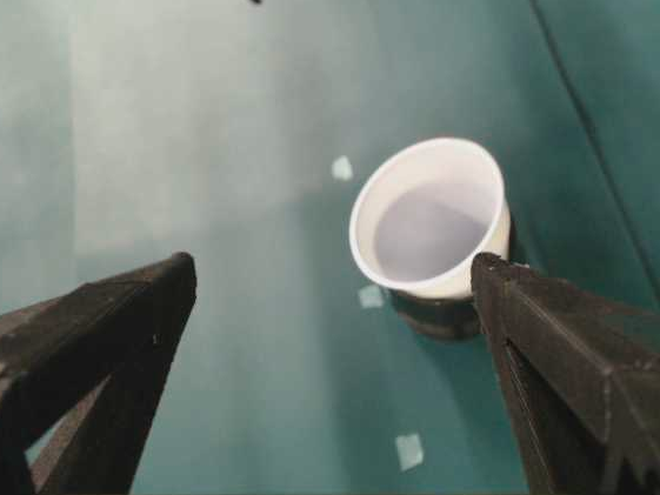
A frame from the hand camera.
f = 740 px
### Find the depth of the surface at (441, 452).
Roughly 38.7 centimetres.

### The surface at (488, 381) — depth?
Roughly 39.8 centimetres.

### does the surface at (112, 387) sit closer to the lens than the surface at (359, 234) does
Yes.

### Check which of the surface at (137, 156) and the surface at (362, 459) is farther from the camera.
The surface at (137, 156).

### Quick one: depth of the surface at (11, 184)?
Roughly 54.0 centimetres.

